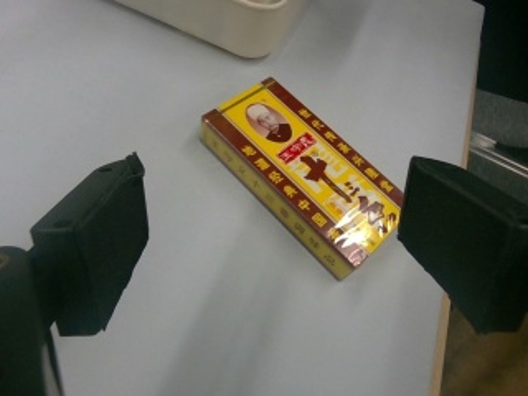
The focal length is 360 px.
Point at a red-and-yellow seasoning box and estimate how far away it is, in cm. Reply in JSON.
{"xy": [315, 182], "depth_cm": 19.6}
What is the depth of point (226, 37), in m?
0.252
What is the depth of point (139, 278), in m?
0.178
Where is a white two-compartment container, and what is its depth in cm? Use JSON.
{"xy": [245, 25], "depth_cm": 23.9}
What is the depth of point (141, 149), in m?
0.216
